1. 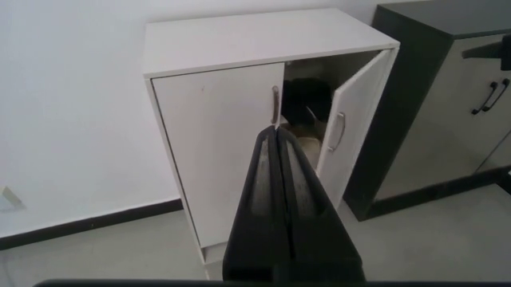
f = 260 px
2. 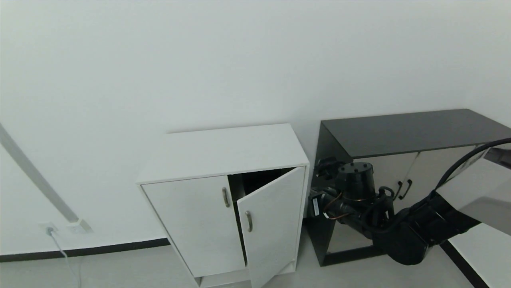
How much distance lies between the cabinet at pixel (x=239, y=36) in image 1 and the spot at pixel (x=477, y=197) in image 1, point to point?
133.8 cm
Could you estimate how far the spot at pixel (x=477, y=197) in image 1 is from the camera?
119.9 cm
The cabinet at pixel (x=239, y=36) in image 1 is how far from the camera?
53.9 cm
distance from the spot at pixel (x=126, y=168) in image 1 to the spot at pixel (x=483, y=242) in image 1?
142.0 cm
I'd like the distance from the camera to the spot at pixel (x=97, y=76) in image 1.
66.8 cm
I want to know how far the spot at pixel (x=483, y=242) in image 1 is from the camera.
105.8 cm
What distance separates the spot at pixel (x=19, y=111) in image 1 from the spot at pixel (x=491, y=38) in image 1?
117.2 cm
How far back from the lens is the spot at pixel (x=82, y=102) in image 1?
70.1 cm
